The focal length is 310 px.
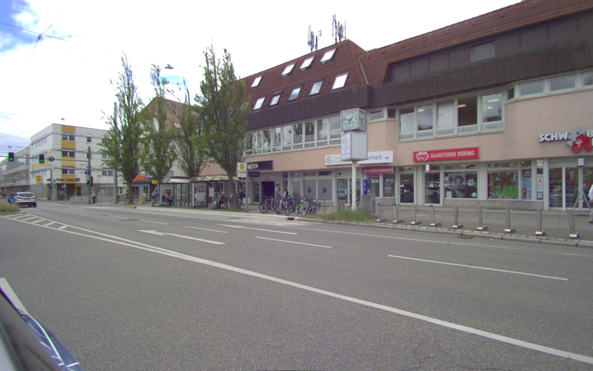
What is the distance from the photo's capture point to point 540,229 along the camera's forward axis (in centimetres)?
1024

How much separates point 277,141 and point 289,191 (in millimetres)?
6184

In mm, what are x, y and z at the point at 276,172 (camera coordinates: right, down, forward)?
(-1417, -1076, 28422)

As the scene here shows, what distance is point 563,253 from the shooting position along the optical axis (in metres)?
6.92

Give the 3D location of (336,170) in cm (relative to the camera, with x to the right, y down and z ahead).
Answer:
(351, -106, 2450)

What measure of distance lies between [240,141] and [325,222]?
446 inches

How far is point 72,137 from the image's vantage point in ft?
223

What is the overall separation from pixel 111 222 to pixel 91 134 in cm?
6298

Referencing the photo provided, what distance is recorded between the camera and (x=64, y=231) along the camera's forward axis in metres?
11.6

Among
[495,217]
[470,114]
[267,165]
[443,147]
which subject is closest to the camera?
[495,217]

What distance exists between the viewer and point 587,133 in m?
14.5

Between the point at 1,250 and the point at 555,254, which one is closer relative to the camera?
the point at 555,254

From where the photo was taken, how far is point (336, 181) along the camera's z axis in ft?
80.5

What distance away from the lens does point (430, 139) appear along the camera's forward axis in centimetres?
1984

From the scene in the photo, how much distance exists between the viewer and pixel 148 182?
45.9 metres

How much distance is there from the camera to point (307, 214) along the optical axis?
16.9 m

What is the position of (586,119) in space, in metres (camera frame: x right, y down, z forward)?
(13.96, -2.98, 14.57)

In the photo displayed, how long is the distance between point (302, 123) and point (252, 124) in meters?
5.77

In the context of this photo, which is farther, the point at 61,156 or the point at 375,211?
the point at 61,156

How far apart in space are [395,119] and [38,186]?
267 feet

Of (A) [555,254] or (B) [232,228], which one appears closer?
(A) [555,254]

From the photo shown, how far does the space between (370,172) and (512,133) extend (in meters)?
8.62

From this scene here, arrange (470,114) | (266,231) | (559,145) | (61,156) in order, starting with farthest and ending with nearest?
(61,156) > (470,114) > (559,145) > (266,231)
